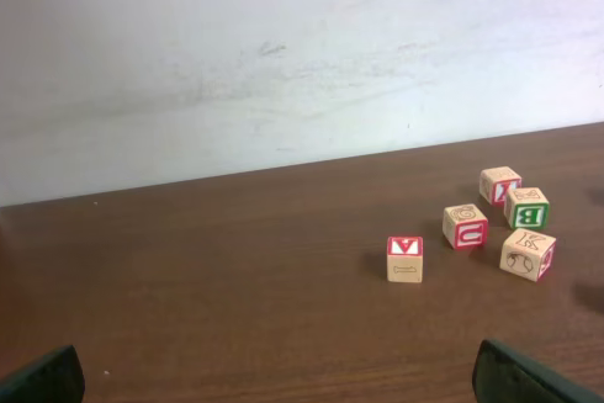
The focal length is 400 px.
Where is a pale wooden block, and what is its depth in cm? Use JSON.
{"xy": [499, 179], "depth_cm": 43.3}
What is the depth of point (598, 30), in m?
0.526
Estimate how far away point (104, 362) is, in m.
0.340
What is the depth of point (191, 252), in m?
0.467
